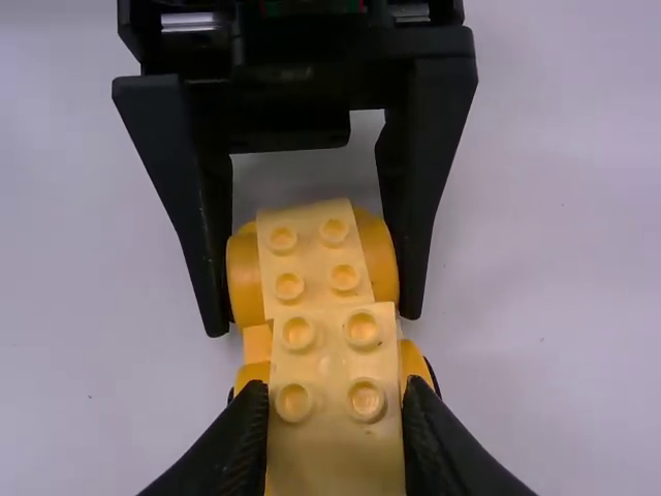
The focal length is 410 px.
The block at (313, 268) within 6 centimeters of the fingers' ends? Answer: Yes
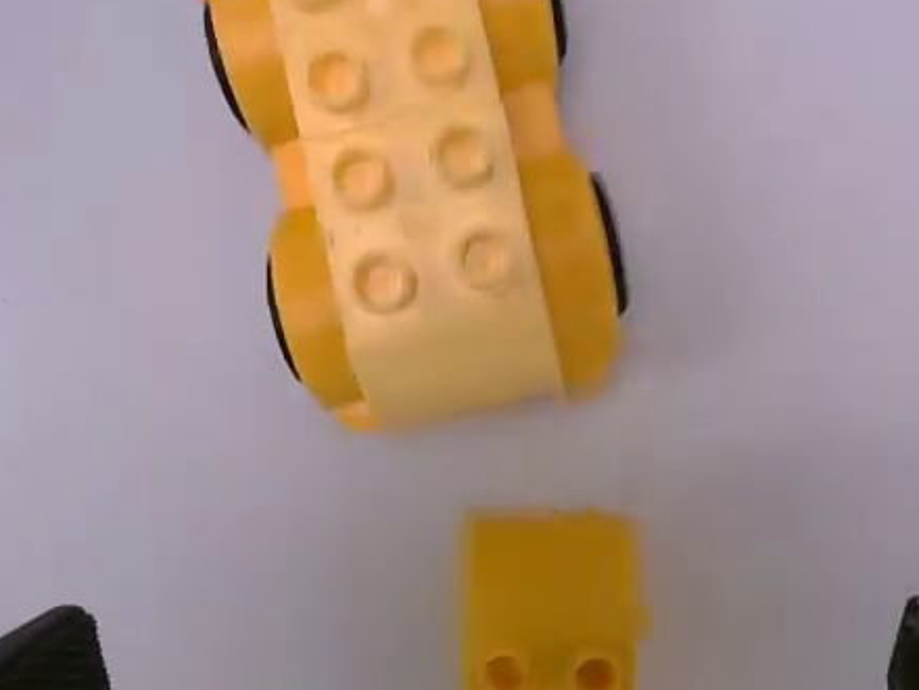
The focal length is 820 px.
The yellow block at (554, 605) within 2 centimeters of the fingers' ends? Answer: No
